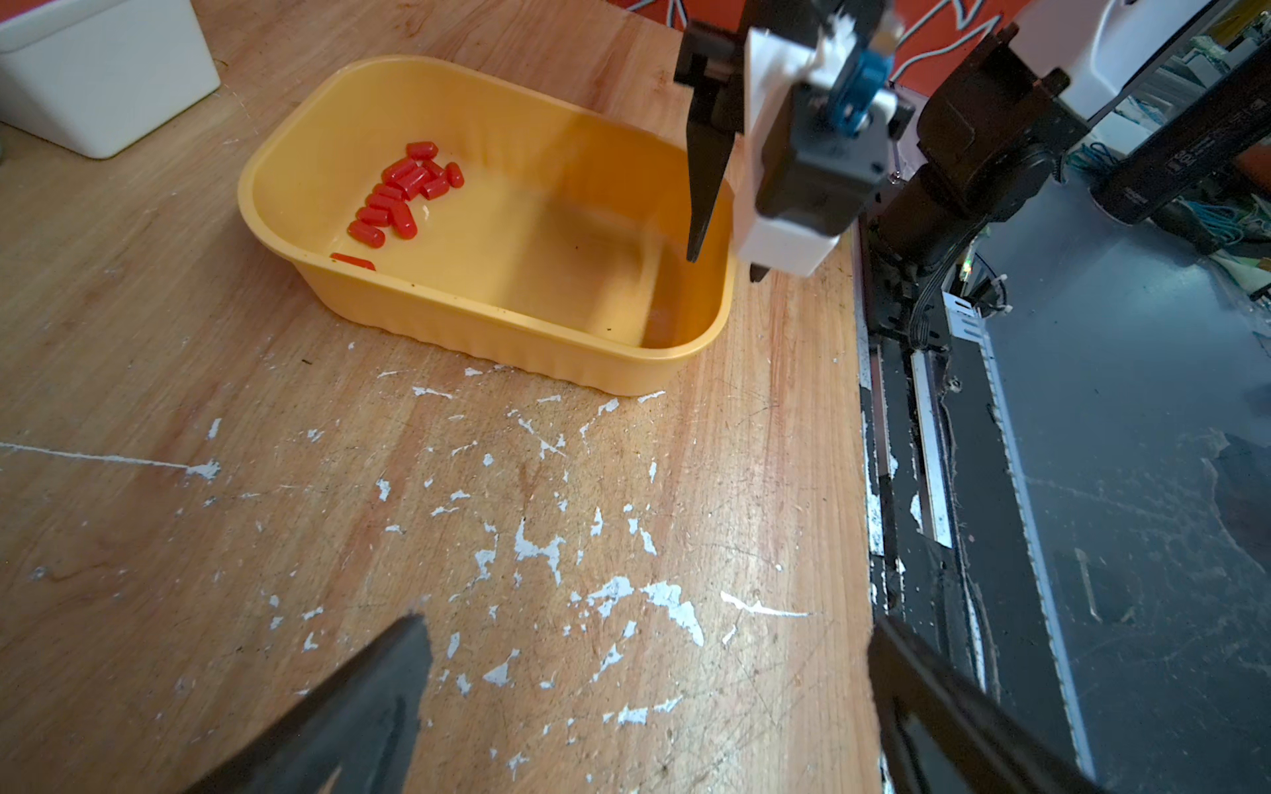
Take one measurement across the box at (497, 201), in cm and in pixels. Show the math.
True span: about 16.7 cm
Edges: (455, 351), (529, 89)
Apparent span = sqrt((529 - 455)^2 + (351 - 89)^2) = 272 px
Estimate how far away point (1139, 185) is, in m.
0.517
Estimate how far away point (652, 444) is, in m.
0.265
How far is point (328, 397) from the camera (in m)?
0.233
